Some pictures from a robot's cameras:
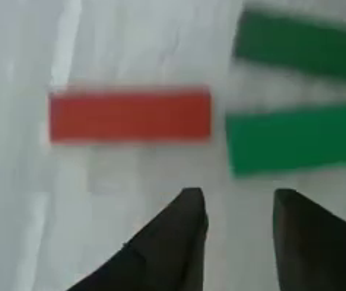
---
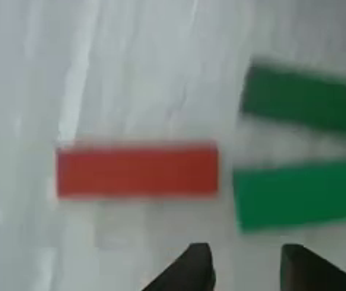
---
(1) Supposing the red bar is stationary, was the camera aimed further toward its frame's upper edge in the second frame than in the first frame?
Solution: yes
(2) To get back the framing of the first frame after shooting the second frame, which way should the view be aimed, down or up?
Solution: down
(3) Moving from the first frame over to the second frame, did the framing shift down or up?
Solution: up
